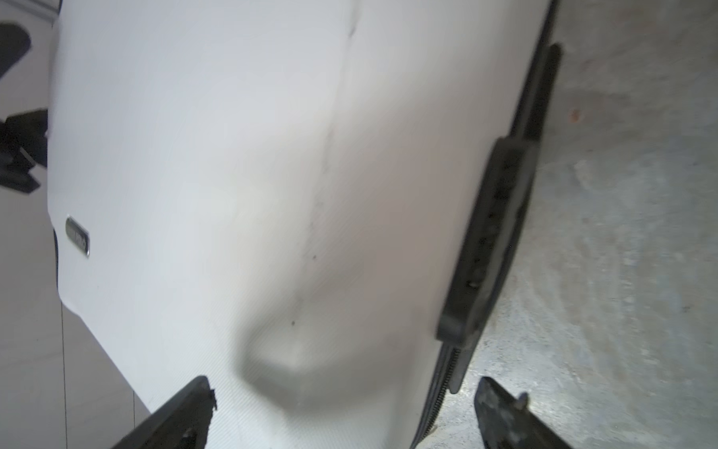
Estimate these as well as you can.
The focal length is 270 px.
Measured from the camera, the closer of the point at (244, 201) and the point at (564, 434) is the point at (244, 201).
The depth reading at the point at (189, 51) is 4.0 inches.
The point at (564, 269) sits 8.8 inches from the camera.
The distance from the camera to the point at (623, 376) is 8.1 inches.
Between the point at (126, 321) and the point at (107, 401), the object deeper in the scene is the point at (107, 401).
